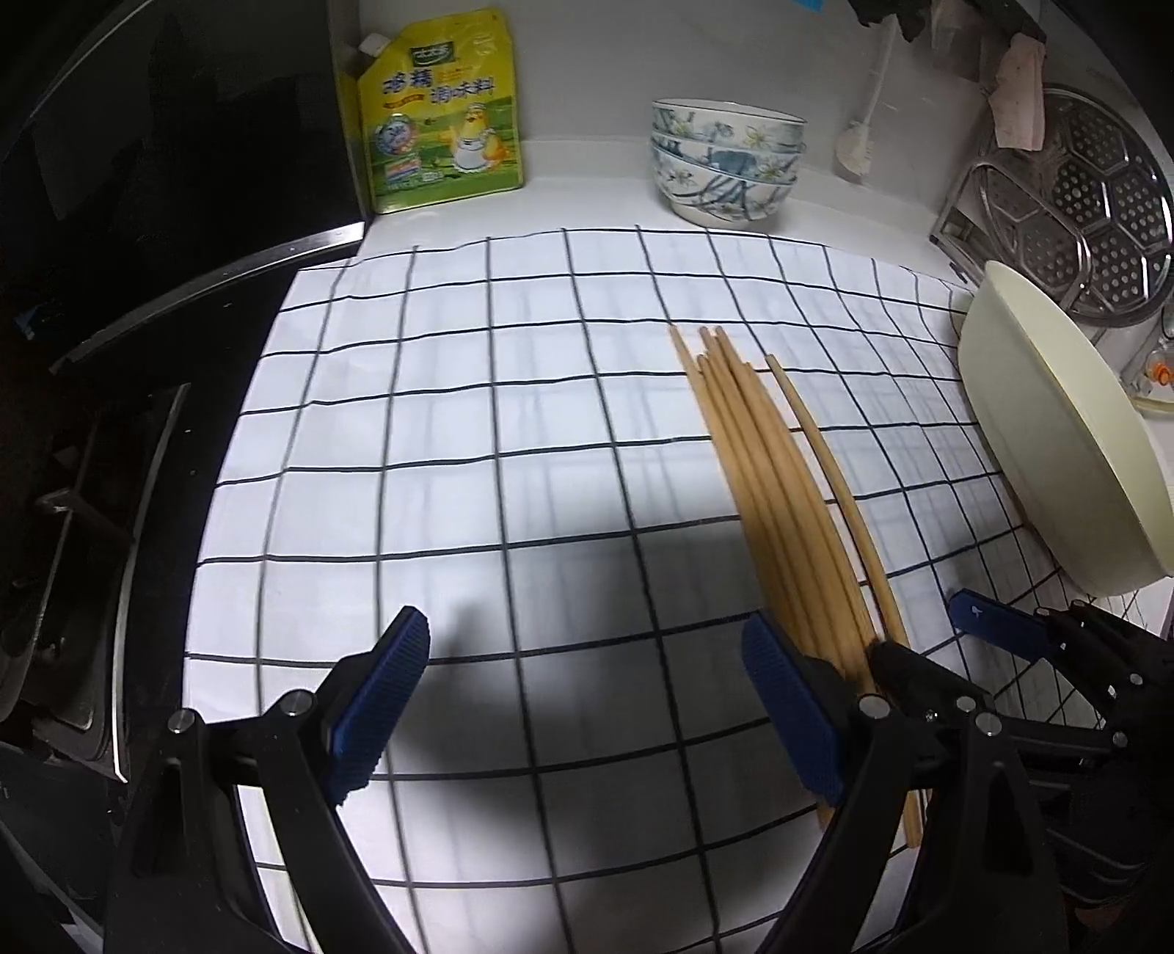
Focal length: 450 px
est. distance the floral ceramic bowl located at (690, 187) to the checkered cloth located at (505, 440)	23.3 cm
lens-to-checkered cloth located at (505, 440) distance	18.0 cm
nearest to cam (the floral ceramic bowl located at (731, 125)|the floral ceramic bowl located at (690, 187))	The floral ceramic bowl located at (731, 125)
